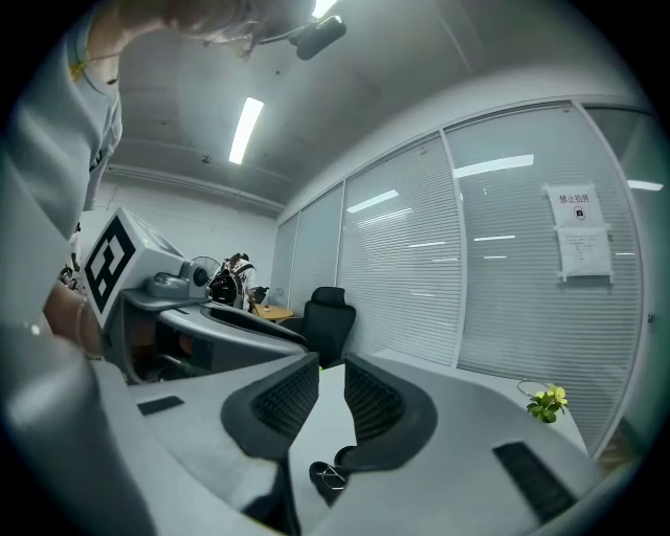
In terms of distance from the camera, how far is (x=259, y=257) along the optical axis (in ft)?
9.881

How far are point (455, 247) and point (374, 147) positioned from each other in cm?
129.5

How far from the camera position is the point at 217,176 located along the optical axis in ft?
8.158

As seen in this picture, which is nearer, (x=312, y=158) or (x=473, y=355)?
(x=473, y=355)

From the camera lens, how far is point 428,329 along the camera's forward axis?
2.695 feet

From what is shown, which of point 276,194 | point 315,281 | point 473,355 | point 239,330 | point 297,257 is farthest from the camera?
point 276,194

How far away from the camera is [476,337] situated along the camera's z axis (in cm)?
60.8

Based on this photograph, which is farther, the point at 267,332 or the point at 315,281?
the point at 315,281

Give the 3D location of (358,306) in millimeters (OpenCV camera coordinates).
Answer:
(191, 292, 1274)

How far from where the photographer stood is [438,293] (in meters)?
0.815

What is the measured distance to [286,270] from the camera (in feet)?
8.225

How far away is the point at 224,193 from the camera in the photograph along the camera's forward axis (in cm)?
231.8

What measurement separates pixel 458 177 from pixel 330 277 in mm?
1354

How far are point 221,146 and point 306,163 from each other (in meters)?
1.618

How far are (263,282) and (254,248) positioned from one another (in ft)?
2.296

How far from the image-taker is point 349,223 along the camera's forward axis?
59.24 inches

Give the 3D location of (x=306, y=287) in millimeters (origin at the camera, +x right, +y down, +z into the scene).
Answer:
(-365, 208, 1954)

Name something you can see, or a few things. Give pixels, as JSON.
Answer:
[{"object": "glasses", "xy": [327, 476]}]
